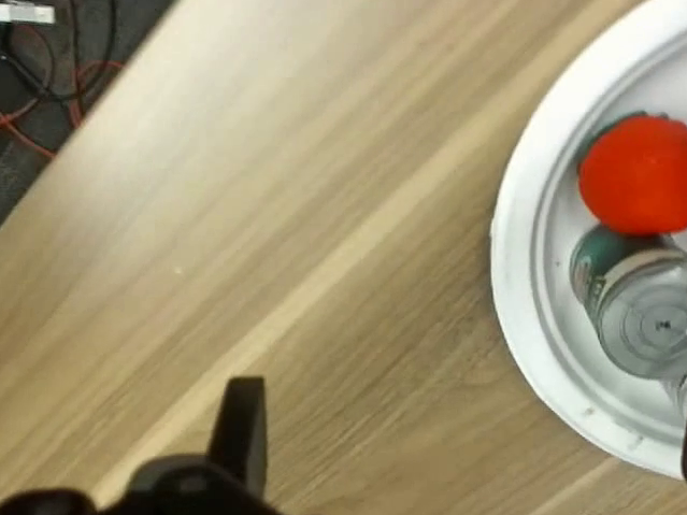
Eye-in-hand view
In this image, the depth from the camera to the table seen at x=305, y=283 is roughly 362 millimeters.
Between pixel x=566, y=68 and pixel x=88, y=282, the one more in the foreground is pixel x=566, y=68.
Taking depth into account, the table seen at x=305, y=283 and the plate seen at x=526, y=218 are 103 millimeters apart.
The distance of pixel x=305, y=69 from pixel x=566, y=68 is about 105 millimeters.
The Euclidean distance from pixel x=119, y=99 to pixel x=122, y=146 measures 21 millimeters.
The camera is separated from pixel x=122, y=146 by 350 millimeters.
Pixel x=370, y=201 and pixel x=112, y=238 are 121 millimeters apart.
